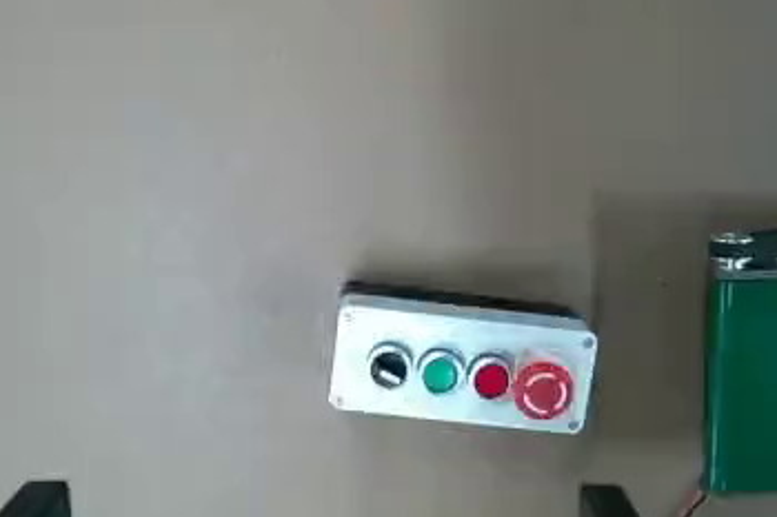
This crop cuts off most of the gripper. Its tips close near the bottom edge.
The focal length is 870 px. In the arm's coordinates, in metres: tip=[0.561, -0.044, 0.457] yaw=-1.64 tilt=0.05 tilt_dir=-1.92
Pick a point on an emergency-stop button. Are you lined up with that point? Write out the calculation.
Emergency-stop button: at (542, 389)
Going straight down, the gripper lands at: (345, 199)
Error right in the image ≈ 0.125 m
Error up in the image ≈ -0.113 m
Image right, in the arm's axes = (cos(yaw), sin(yaw)) = (cos(-1.64), sin(-1.64)) = (-0.069, -0.998)
Image up, in the arm's axes = (-sin(yaw), cos(yaw)) = (0.998, -0.069)
Move = error right × image right + error up × image up = 0.125 × (-0.069, -0.998) + (-0.113) × (0.998, -0.069) = (-0.121, -0.117) m
Target = tip + move = (0.561, -0.044) + (-0.121, -0.117) = (0.440, -0.161) m
Length of the move = √((-0.121)² + (-0.117)²) = 0.168 m
Lined up (within 0.02 m)? 0.168 ≥ 0.02, so no
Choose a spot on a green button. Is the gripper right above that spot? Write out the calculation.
Green button: at (440, 373)
Going straight down, the gripper lands at: (345, 199)
Error right in the image ≈ 0.061 m
Error up in the image ≈ -0.105 m
Image right, in the arm's axes = (cos(yaw), sin(yaw)) = (cos(-1.64), sin(-1.64)) = (-0.069, -0.998)
Image up, in the arm's axes = (-sin(yaw), cos(yaw)) = (0.998, -0.069)
Move = error right × image right + error up × image up = 0.061 × (-0.069, -0.998) + (-0.105) × (0.998, -0.069) = (-0.109, -0.054) m
Target = tip + move = (0.561, -0.044) + (-0.109, -0.054) = (0.452, -0.098) m
Length of the move = √((-0.109)² + (-0.054)²) = 0.122 m
Lined up (within 0.02 m)? 0.122 ≥ 0.02, so no
